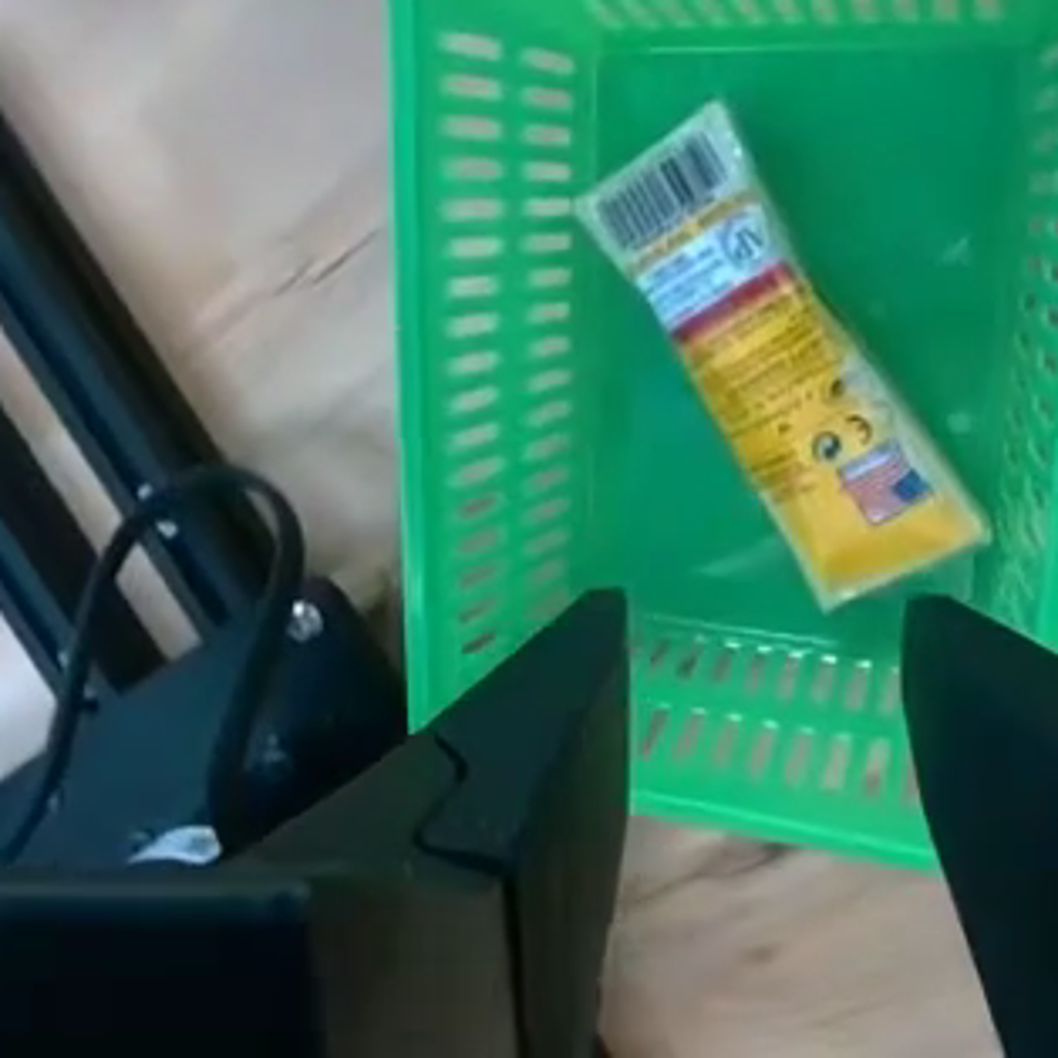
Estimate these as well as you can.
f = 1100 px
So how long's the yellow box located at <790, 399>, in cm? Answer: 9.4cm
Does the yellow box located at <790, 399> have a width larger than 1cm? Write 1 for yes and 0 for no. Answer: 1
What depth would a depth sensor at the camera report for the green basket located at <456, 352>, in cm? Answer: 19.7cm
